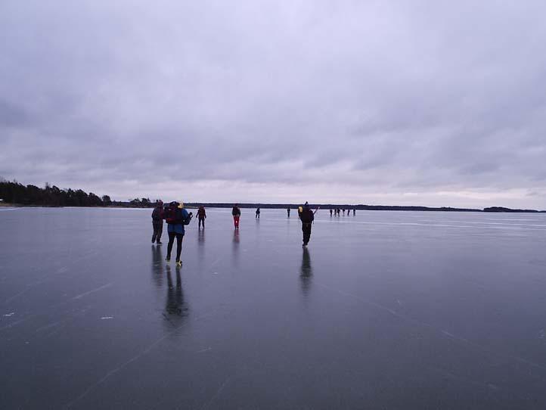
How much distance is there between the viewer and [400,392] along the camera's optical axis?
124 inches

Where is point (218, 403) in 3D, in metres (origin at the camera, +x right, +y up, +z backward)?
(-0.45, -1.64, -2.94)

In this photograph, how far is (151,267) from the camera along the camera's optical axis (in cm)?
891

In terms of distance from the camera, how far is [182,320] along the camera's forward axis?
193 inches

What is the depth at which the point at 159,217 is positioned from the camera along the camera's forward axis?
13.3 metres

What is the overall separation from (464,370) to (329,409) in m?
1.60

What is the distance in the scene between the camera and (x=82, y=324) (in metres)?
4.70

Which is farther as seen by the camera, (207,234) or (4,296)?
(207,234)

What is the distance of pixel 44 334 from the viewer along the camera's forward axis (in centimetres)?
433

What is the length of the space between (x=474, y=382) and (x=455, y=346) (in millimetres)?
815

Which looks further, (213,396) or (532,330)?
(532,330)

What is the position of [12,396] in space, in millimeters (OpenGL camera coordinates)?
(-2225, -1631, -3035)

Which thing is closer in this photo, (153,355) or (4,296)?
(153,355)

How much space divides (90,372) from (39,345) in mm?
1038

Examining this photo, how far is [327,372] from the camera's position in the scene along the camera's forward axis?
3.46m

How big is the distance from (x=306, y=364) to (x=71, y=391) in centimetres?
217

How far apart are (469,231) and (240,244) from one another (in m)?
18.4

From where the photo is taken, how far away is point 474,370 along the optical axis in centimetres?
356

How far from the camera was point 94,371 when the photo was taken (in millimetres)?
3461

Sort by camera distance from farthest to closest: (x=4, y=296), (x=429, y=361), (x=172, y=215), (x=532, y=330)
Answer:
(x=172, y=215) > (x=4, y=296) > (x=532, y=330) > (x=429, y=361)

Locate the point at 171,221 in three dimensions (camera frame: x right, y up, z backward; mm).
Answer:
(-2600, -416, -9086)

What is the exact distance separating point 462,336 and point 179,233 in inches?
266

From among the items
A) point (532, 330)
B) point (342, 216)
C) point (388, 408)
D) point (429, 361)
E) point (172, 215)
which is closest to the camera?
point (388, 408)
